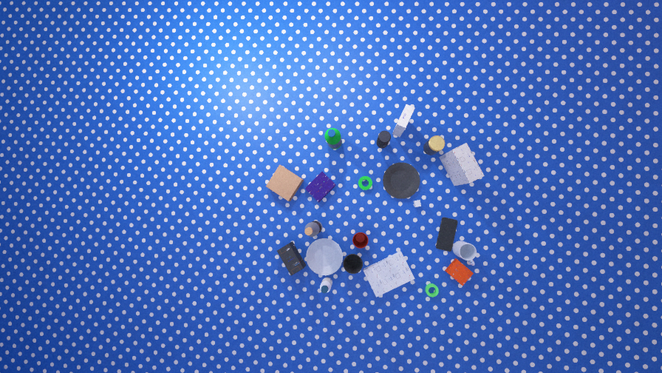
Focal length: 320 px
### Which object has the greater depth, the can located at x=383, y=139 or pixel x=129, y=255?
Pixel x=129, y=255

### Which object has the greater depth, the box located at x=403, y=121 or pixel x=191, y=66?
Pixel x=191, y=66

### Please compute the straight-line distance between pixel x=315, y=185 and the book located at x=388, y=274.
0.51 m

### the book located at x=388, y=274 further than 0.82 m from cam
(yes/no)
Yes

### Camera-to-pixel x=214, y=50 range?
1.57 m

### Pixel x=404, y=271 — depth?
1.41 m

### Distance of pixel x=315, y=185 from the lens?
1.46 m

